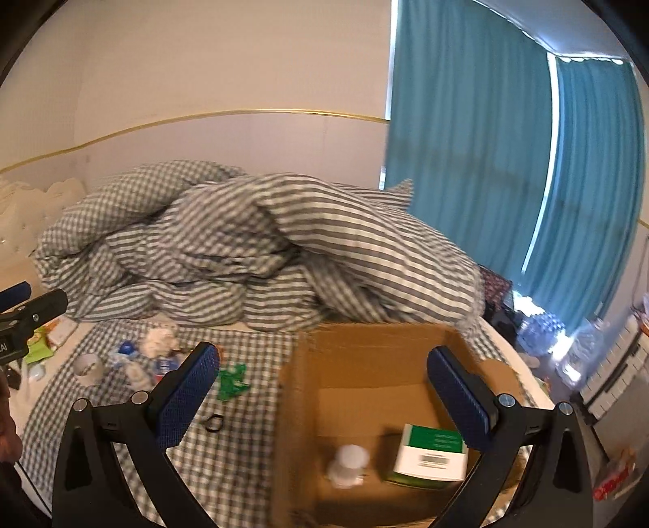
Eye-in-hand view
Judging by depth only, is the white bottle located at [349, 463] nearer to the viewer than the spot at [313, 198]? yep
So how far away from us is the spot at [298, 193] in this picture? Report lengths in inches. 16.1 inches
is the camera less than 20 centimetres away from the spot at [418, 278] nope
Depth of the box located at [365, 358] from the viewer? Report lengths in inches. 15.3 inches
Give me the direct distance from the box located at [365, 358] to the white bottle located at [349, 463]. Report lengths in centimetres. 17.9 centimetres
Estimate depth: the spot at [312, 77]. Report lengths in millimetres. 1001 millimetres
